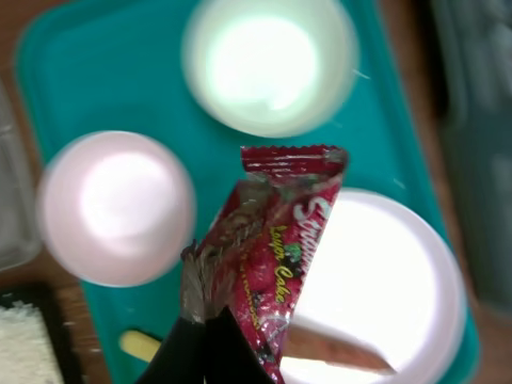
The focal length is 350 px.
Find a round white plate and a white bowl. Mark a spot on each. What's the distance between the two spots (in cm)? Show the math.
Round white plate: at (382, 294), depth: about 29.2 cm
White bowl: at (116, 191), depth: about 30.7 cm
Difference in the image plane: about 24.5 cm
Depth difference = 30.7 - 29.2 = 1.5 cm
Distance = sqrt(difference in the image plane^2 + depth difference^2) = sqrt(24.5^2 + 1.5^2) = 24.5 cm
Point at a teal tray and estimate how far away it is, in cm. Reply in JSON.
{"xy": [100, 74], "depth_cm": 31.1}
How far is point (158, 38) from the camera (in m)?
0.306
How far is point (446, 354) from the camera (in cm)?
27.2
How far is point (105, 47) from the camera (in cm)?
31.0
